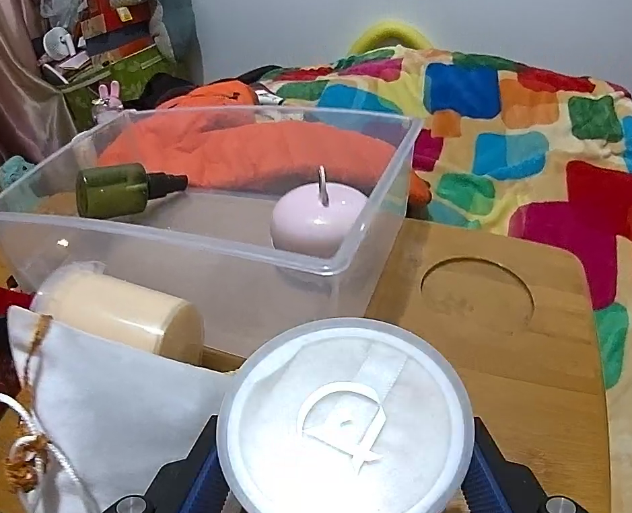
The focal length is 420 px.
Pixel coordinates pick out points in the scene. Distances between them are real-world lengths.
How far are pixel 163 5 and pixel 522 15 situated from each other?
1.431m

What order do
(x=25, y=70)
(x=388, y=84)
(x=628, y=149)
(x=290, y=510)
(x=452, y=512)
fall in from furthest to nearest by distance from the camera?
1. (x=25, y=70)
2. (x=388, y=84)
3. (x=628, y=149)
4. (x=452, y=512)
5. (x=290, y=510)

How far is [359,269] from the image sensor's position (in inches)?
6.51

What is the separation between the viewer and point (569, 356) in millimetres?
186

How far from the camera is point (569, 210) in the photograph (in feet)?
1.474

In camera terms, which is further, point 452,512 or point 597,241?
point 597,241

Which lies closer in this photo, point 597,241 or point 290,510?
point 290,510

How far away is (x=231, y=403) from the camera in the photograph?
0.328 feet

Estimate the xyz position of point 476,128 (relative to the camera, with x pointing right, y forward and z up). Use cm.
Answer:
(26.6, 64.8, 22.6)

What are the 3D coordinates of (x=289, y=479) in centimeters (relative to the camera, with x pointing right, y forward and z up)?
(-0.6, 8.4, -5.0)

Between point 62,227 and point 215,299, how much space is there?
3.68 inches

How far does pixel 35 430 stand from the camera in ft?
0.322

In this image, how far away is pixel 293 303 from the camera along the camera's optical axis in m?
0.154

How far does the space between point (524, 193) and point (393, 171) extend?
0.414 metres

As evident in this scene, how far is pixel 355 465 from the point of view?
0.085m

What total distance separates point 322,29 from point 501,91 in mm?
1135

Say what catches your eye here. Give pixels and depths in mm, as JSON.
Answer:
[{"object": "round white container", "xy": [346, 438], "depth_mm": 90}]

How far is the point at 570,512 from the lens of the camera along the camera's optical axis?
0.058 m
